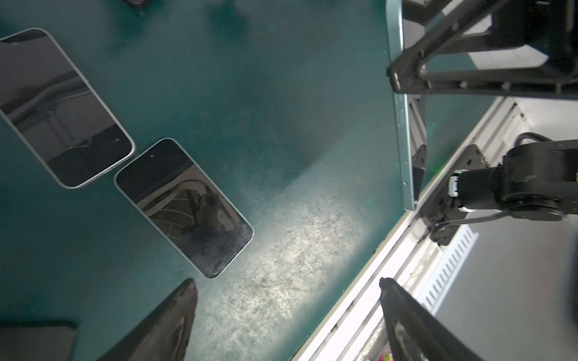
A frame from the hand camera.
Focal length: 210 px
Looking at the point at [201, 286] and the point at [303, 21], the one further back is the point at [303, 21].
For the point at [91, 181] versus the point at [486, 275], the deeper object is the point at [486, 275].
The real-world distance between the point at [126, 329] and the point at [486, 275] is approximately 53.6 cm.
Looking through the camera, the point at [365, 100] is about 34.3 cm away.
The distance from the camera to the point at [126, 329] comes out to 21.1 cm.
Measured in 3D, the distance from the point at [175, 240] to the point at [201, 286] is 5.6 cm.
